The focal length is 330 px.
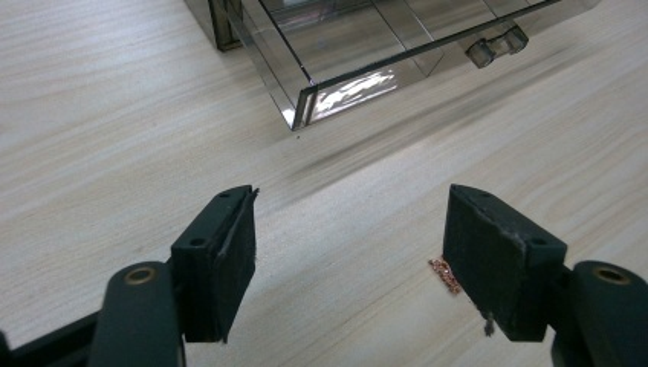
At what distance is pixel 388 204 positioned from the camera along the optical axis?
161 millimetres

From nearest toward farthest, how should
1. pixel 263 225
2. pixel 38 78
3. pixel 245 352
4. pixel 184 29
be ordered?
pixel 245 352 < pixel 263 225 < pixel 38 78 < pixel 184 29

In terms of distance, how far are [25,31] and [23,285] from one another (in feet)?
0.47

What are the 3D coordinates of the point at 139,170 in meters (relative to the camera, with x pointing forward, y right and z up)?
(0.152, -0.085, 0.006)

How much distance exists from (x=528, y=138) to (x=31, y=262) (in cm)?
24.8

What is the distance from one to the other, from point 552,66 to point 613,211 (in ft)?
0.35

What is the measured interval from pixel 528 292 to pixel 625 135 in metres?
0.21

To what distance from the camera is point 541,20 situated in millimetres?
191

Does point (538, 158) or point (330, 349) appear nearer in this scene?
point (330, 349)

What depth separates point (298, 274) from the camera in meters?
0.14

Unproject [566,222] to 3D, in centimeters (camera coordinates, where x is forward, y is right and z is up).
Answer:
(16.9, 12.4, -2.0)

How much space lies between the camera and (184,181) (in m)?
0.15

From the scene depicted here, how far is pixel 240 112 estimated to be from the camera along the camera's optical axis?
17.4cm

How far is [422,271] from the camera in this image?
0.484 feet

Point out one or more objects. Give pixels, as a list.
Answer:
- small clear handle [497, 46]

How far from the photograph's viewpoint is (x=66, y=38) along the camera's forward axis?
0.18m

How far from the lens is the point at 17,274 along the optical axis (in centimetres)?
12.6

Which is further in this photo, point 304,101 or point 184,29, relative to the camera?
point 184,29
